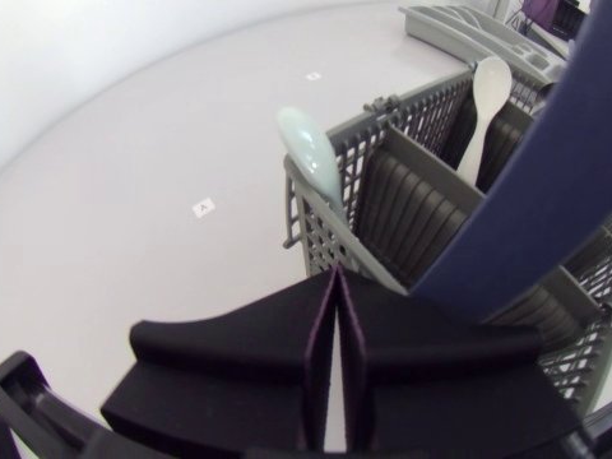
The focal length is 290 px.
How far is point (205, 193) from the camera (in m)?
0.240
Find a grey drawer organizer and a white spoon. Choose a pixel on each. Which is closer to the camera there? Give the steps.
Grey drawer organizer: at (395, 142), depth ≈ 13.5 cm
White spoon: at (305, 139), depth ≈ 9.2 cm
Compare the depths: 9.2 < 13.5
Answer: white spoon
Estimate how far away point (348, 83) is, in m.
0.354
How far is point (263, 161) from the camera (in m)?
0.265
